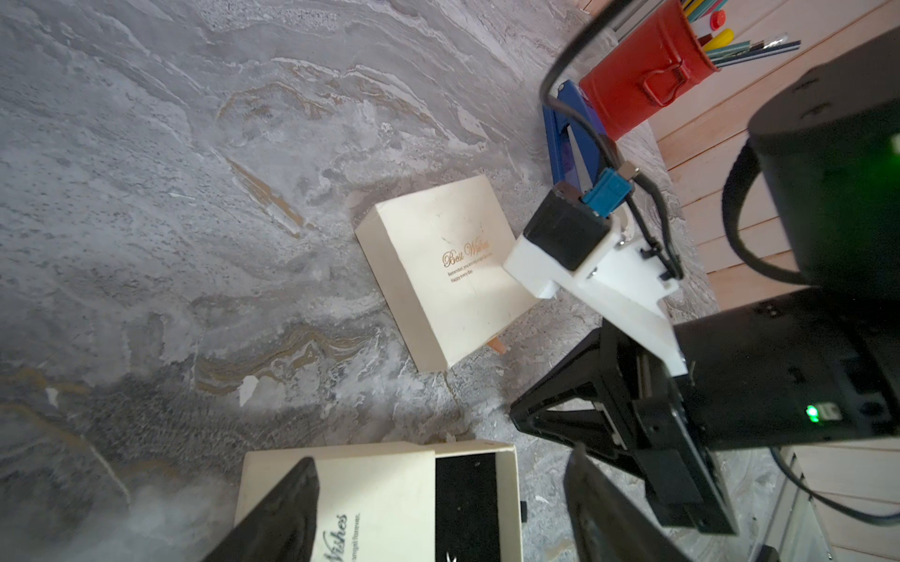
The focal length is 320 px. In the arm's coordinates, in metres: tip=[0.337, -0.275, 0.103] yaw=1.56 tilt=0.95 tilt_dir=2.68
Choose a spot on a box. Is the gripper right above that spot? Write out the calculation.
Box: pixel (380, 491)
Going straight down, the gripper lands at: (377, 448)
Error right in the picture ≈ 0.002 m
Error up in the picture ≈ -0.015 m
Picture right, in the arm's axes = (cos(yaw), sin(yaw)) = (cos(1.56), sin(1.56)) = (0.011, 1.000)
Picture up, in the arm's axes = (-sin(yaw), cos(yaw)) = (-1.000, 0.011)
Move = error right × picture right + error up × picture up = 0.002 × (0.011, 1.000) + (-0.015) × (-1.000, 0.011) = (0.015, 0.002) m
Goal = tip + move = (0.337, -0.275) + (0.015, 0.002) = (0.352, -0.273) m
Distance to move = √(0.015² + 0.002²) = 0.015 m
Lined up (within 0.02 m)? 0.015 < 0.02, so yes
